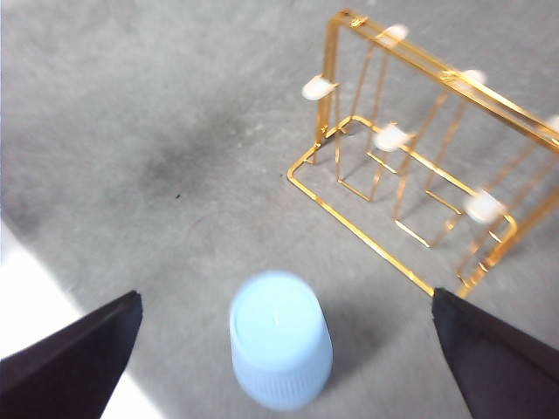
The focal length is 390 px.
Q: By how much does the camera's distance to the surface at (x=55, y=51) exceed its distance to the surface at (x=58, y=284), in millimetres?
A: 177
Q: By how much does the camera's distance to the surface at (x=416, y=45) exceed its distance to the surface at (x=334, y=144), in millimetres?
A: 79
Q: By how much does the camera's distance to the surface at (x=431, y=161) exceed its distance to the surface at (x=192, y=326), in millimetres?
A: 82
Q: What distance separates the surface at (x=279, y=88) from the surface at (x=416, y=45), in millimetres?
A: 208
